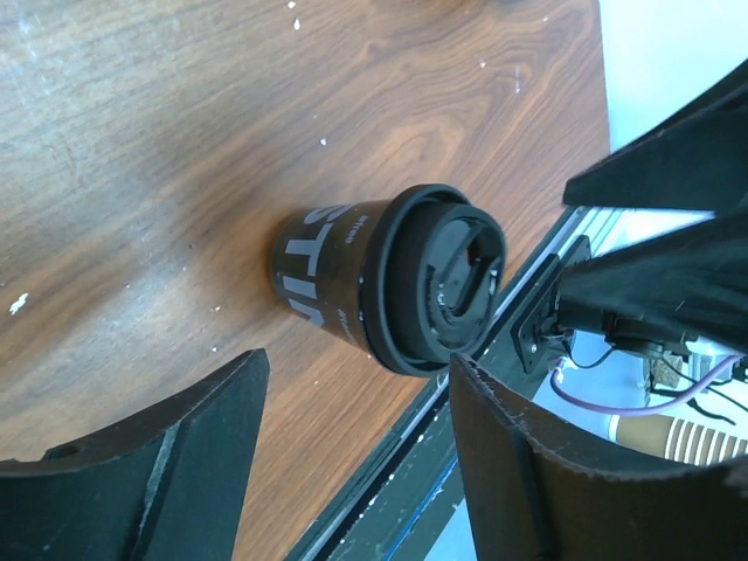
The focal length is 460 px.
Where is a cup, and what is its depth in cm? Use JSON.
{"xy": [395, 275], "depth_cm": 18.7}
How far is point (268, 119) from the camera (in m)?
0.25
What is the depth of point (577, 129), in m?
0.55
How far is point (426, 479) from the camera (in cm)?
40.8
